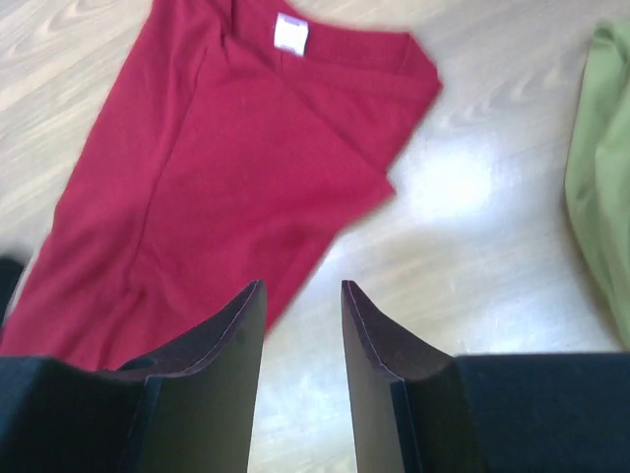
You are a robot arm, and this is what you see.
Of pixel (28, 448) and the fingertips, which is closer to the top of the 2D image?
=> The fingertips are nearer the top of the 2D image than pixel (28, 448).
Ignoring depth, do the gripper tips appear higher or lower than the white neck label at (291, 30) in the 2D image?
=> The gripper tips are lower in the 2D image.
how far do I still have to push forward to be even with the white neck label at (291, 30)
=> 22.7 centimetres along the approach axis.
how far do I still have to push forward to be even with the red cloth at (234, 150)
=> 17.1 centimetres along the approach axis.
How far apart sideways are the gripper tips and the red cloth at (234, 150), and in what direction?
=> From here, 5.9 centimetres left.
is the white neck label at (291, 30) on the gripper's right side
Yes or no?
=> No.
